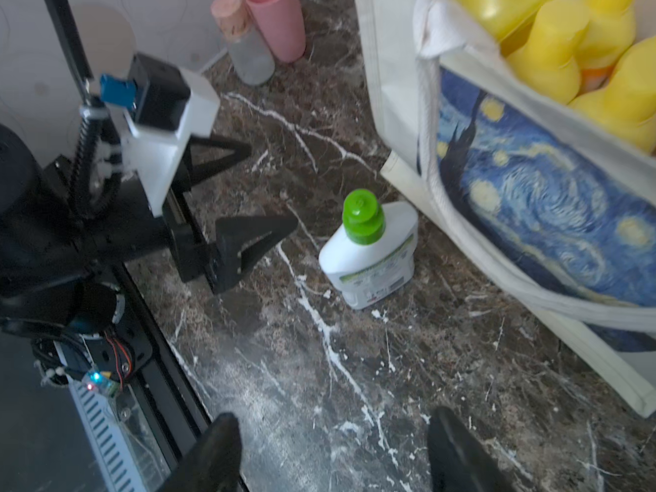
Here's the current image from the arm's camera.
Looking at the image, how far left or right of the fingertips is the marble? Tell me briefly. Just about 0.1 inches left.
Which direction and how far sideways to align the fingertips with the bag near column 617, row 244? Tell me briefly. That's 7.0 inches right.
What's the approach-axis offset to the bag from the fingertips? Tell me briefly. It's 4.9 inches.
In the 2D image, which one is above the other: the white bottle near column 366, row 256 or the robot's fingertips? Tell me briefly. The white bottle near column 366, row 256 appears above the robot's fingertips in the 2D image.
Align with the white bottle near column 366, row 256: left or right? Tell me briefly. From what I can see, right.
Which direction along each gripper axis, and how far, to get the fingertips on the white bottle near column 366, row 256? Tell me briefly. Move 0.9 inches right, 1.6 inches down and 6.4 inches forward.
